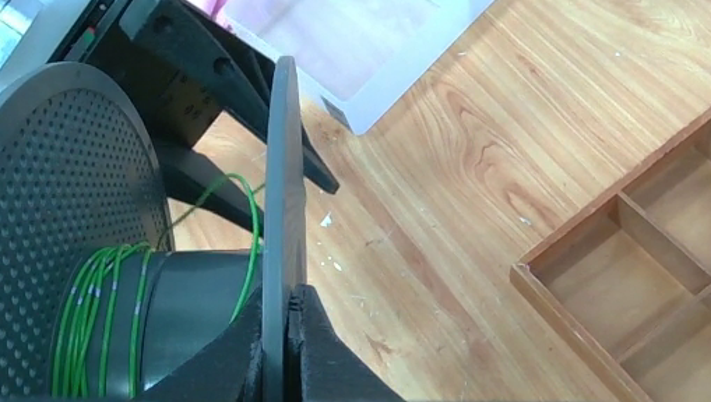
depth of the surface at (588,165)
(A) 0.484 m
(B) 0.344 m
A

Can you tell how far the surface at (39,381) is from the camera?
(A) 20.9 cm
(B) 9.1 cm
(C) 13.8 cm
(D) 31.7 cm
C

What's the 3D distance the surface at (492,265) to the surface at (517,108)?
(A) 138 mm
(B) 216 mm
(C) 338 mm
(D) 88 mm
A

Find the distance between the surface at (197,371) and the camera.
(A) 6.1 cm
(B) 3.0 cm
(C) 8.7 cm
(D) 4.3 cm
C

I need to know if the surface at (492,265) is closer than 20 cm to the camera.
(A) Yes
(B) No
B

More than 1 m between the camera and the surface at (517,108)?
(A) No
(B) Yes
A

